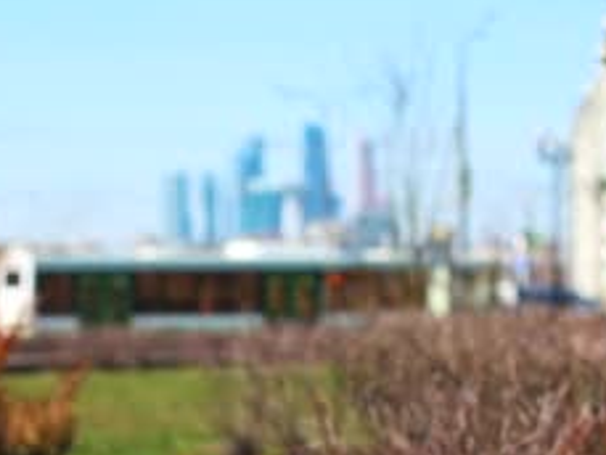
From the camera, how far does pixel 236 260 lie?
51703 millimetres

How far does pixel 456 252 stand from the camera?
26.7 m

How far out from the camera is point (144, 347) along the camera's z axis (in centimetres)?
3571

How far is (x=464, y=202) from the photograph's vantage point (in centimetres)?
2442

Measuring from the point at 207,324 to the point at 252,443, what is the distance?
122 ft

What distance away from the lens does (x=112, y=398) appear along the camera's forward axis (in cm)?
2532

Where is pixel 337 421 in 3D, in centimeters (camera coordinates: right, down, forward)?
(18, 102, 1015)

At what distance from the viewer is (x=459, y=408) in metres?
6.99

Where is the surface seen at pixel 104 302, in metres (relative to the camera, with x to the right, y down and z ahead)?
(-5.19, 1.98, 51.20)

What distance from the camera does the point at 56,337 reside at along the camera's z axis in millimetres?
38504

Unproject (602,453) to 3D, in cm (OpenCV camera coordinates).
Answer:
(149, 113, 955)

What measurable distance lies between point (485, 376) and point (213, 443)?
24.1 feet

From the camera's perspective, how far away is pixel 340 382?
1280 centimetres

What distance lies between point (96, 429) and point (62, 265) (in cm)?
3229

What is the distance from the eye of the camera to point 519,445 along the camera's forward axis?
6.73 meters

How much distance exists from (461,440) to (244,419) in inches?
284

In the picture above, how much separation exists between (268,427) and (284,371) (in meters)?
0.44
